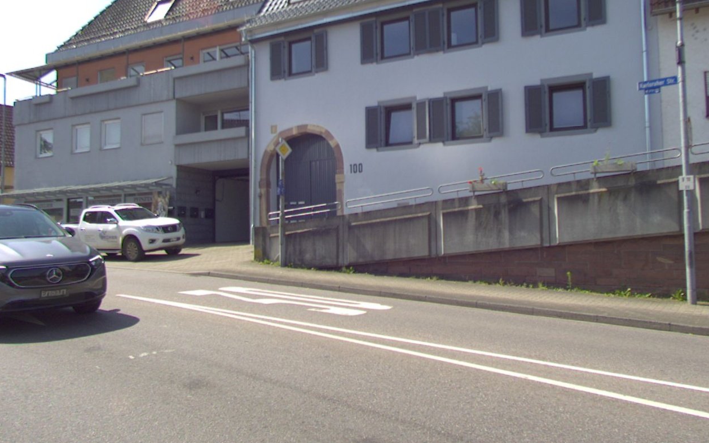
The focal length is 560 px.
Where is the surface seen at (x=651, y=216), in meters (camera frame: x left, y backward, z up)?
(-5.61, -10.57, 0.09)

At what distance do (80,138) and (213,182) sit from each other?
6.63 meters

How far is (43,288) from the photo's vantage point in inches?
302

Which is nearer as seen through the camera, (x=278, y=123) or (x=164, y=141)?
(x=278, y=123)

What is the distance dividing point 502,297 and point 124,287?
25.4ft

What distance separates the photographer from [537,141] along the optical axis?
618 inches

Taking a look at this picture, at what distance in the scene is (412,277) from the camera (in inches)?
520

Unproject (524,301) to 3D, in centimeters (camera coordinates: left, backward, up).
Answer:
(-308, -1018, -140)

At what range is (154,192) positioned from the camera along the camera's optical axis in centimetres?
2281

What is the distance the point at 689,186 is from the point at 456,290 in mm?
4713

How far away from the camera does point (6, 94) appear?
2625 centimetres

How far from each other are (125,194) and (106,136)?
310 centimetres

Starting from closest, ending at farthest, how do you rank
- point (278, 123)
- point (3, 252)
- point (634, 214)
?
point (3, 252), point (634, 214), point (278, 123)

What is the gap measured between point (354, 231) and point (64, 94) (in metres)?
18.1

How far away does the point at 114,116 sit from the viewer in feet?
78.9

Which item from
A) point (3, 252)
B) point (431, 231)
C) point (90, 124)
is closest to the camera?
point (3, 252)

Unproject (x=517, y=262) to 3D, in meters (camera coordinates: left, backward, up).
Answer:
(-3.48, -12.02, -0.84)

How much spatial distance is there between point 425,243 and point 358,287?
81.6 inches

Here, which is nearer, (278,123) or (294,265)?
(294,265)

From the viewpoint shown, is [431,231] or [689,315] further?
[431,231]

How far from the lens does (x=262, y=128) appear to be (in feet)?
66.4

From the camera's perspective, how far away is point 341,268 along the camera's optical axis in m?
14.1

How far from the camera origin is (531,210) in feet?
38.4
